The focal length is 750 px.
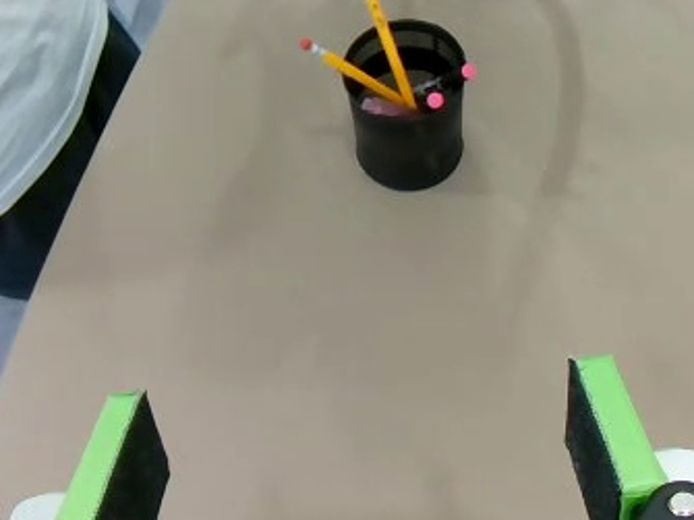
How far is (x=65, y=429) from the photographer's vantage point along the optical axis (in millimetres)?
514

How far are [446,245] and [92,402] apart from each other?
0.924ft

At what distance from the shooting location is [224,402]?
0.513m

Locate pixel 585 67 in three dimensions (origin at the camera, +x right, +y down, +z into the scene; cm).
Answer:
(19.7, -15.6, 58.5)

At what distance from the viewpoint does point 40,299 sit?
1.823 feet

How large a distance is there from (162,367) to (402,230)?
0.200 metres

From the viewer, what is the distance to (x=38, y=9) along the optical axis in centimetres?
64.1

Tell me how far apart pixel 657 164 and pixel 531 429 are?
22.9cm

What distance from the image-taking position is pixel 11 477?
1.654ft

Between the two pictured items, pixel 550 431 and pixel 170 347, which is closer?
pixel 550 431

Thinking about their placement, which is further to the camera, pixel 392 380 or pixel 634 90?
pixel 634 90

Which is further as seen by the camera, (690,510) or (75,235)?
(75,235)

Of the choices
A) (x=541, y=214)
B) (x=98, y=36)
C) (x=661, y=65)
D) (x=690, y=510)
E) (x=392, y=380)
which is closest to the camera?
(x=690, y=510)

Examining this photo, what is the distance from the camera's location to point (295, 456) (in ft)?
1.622

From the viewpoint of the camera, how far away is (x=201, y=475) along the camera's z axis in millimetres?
495

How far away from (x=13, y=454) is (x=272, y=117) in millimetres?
333

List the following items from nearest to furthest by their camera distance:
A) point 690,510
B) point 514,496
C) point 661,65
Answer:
point 690,510
point 514,496
point 661,65

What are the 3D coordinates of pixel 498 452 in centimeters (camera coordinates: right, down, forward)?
(9.9, 12.9, 48.1)

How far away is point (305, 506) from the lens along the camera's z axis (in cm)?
48.1

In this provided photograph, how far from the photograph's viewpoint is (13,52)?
2.051 feet

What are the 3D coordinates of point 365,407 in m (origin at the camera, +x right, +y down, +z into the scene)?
(0.012, 0.100, 0.502)

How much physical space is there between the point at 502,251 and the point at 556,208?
54 millimetres

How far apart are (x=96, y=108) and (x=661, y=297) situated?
0.636m
